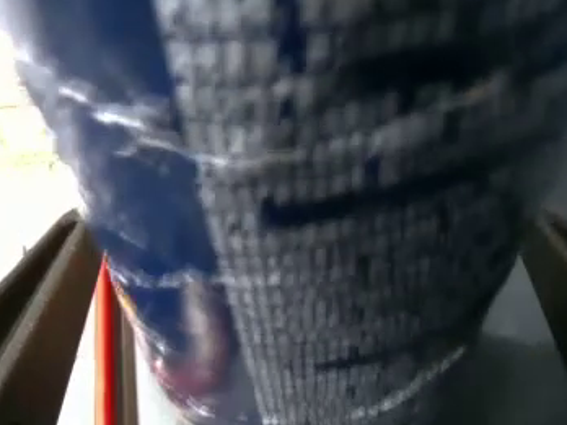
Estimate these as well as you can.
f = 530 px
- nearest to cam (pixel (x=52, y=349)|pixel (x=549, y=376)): Pixel (x=52, y=349)
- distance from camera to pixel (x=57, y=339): 9.3 centimeters
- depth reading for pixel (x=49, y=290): 9.1 centimeters
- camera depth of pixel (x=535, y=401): 15.8 centimeters
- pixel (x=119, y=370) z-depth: 16.6 centimeters
